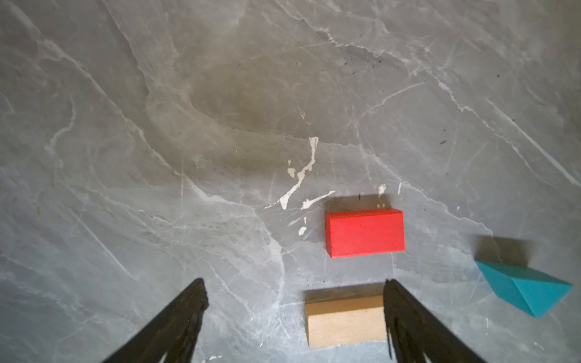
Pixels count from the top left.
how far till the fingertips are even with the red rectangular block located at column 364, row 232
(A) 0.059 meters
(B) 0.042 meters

A

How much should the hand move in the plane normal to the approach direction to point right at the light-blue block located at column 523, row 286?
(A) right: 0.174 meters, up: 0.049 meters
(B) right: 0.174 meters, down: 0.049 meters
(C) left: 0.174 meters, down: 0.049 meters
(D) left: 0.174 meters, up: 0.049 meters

B

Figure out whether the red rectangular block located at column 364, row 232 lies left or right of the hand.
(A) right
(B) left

A

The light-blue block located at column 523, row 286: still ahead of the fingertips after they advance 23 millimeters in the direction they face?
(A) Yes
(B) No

A

